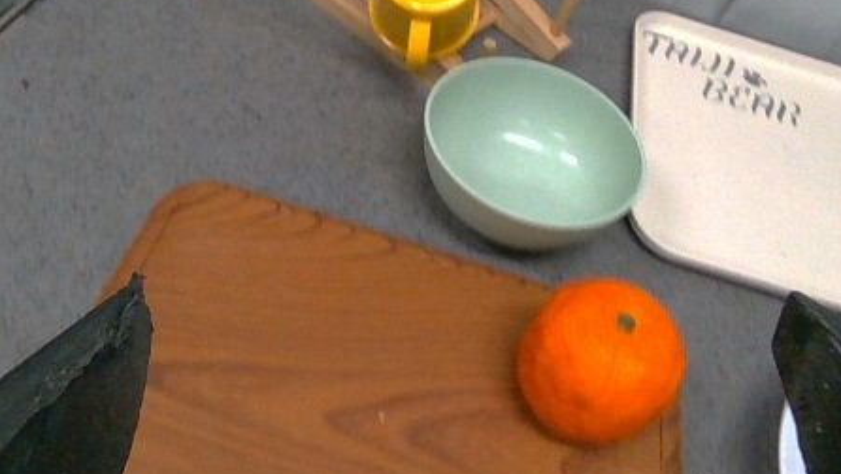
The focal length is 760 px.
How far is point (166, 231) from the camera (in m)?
0.408
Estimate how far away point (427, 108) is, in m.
0.441
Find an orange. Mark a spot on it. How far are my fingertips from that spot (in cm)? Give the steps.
Where the fingertips would meet: pixel (464, 316), depth ≈ 10.2 cm
Orange: pixel (600, 352), depth ≈ 32.9 cm
Forward = object depth − fingertip depth = 32.9 − 10.2 = 22.7 cm
Right of the fingertips ≈ 8.3 cm
Down from the fingertips ≈ 5.7 cm
Total distance = √(forward² + right² + down²) = √(22.7² + 8.3² + 5.7²) = 24.8 cm
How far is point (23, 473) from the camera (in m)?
0.071
